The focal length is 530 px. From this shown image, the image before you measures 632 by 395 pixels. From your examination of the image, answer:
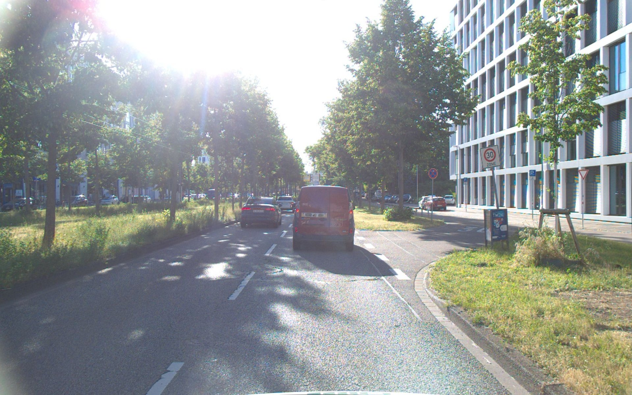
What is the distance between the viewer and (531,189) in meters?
43.1

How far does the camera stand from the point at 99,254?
36.3 ft

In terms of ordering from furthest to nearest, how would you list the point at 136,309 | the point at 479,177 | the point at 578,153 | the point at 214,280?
the point at 479,177 > the point at 578,153 > the point at 214,280 > the point at 136,309

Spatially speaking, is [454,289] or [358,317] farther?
[454,289]

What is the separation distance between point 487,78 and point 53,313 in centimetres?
5264

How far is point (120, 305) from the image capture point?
732cm

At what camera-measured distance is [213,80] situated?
20677 mm

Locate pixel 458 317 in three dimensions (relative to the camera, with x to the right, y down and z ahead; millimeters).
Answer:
(1716, 1471, 6661)

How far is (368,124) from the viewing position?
29.2 m

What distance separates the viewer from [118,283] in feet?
29.7

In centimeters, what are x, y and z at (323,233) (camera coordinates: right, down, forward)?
(7, 97, 1383)

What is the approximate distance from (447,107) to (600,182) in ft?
35.4

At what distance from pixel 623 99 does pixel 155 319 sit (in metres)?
31.8

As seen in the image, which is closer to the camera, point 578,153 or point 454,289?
point 454,289

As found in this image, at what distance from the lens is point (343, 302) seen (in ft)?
25.7

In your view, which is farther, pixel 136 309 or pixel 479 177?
pixel 479 177

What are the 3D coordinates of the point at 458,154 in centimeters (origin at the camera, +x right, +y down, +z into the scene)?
(1665, -459, 6455)

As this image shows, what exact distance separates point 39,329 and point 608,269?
979cm

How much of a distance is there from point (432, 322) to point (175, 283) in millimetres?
4617

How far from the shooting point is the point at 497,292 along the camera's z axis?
7.67 meters

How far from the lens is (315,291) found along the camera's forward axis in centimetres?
860

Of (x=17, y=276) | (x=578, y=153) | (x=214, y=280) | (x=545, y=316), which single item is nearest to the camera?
(x=545, y=316)

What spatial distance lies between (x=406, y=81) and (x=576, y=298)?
23.5 m
